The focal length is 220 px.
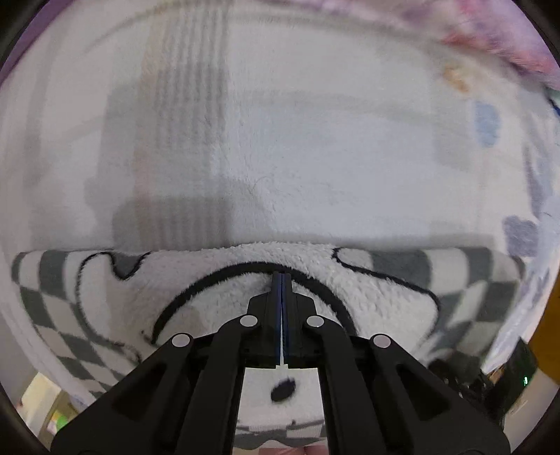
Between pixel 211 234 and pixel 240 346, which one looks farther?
pixel 211 234

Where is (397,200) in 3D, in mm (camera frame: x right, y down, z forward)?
(83, -18, 136)

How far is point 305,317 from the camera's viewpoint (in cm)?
8.5

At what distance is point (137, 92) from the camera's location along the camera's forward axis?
10.6 centimetres

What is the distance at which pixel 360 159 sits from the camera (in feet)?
0.426

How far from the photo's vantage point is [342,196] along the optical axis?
0.134m

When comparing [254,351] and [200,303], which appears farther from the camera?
[200,303]

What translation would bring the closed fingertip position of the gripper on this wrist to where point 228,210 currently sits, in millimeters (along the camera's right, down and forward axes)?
(-33, -45, 3)

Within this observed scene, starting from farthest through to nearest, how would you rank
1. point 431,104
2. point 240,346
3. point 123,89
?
point 431,104
point 123,89
point 240,346

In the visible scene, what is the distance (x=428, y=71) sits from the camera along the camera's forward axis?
116mm

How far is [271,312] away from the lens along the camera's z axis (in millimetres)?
87

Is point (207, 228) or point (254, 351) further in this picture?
point (207, 228)

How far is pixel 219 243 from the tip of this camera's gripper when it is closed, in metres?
0.047

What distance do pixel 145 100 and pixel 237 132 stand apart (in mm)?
75

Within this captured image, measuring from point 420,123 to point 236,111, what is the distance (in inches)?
5.29

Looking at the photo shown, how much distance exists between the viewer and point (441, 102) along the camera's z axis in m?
0.125

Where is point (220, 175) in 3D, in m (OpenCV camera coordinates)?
(-0.037, -0.032, 0.128)

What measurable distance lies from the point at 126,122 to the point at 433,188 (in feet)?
0.770

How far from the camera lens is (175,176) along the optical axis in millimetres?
125

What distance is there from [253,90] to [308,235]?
0.334 ft

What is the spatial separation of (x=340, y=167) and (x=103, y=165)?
0.552 ft

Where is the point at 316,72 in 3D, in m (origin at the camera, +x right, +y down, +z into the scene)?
(0.025, -0.103, 0.117)

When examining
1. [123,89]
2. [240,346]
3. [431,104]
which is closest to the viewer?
[240,346]

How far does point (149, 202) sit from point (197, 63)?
0.103m

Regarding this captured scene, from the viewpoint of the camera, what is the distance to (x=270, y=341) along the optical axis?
0.072m

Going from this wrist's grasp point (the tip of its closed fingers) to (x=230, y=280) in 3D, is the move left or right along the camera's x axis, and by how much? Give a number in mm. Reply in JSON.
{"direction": "left", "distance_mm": 28}
